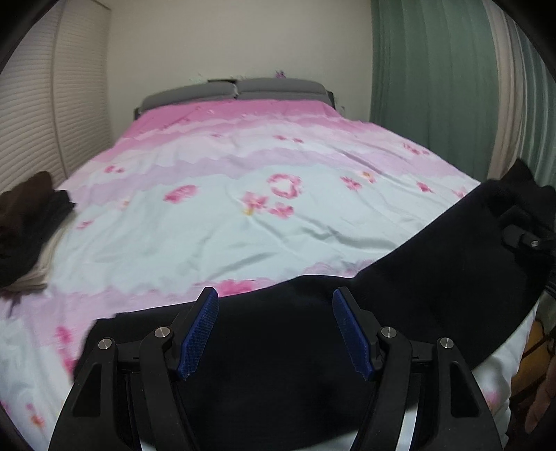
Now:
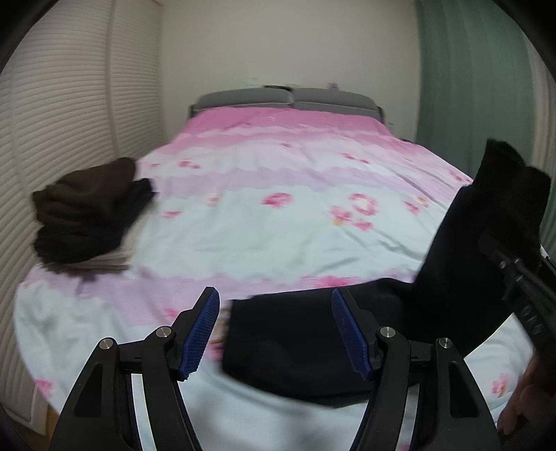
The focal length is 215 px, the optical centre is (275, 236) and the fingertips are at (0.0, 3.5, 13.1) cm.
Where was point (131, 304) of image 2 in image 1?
[41, 324]
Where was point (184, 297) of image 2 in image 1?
[78, 315]
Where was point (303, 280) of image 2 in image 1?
[194, 288]
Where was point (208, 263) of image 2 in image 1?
[103, 274]
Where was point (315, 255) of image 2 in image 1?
[212, 254]
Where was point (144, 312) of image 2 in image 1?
[48, 331]
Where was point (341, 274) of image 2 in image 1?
[244, 276]
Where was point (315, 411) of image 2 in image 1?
out of view
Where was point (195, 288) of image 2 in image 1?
[87, 304]
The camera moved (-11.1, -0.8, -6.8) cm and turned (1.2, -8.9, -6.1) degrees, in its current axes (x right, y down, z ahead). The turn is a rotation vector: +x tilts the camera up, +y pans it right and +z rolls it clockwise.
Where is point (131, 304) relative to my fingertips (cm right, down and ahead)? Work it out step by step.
Match in image 1: (41, 324)
Lens distortion: too large to triangulate
Depth by eye: about 26.2 cm
Right of the camera: about -22.1 cm
Down from the camera: about 10.5 cm
From the fingertips = (right, down, depth) - fingertips = (-22.1, 10.5, 26.2) - (0.0, 3.5, 13.1) = (-22.1, 7.0, 13.1) cm
Is that point where the fingertips would close? no
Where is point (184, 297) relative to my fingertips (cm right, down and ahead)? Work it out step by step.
Match in image 1: (78, 315)
Lens distortion: too large to triangulate
Depth by eye: about 28.4 cm
Right of the camera: about -13.2 cm
Down from the camera: about 9.0 cm
From the fingertips = (right, down, depth) - fingertips = (-13.2, 9.0, 28.4) - (0.0, 3.5, 13.1) = (-13.2, 5.5, 15.3) cm
Is that point where the fingertips would close? no
